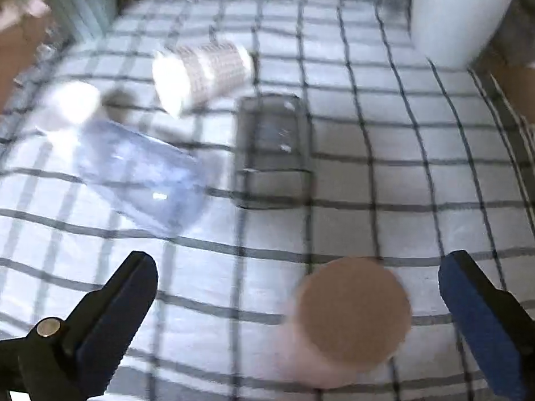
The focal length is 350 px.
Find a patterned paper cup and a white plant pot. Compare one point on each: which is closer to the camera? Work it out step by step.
Patterned paper cup: pixel (202, 74), depth ≈ 33.1 cm
White plant pot: pixel (460, 14), depth ≈ 37.6 cm
Compare the depths: 33.1 < 37.6
Answer: patterned paper cup
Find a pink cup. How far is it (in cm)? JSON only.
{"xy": [347, 318], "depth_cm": 14.7}
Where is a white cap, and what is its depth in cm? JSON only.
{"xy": [77, 103], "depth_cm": 29.6}
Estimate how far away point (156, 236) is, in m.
0.275
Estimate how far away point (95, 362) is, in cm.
6.3
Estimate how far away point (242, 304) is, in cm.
24.5
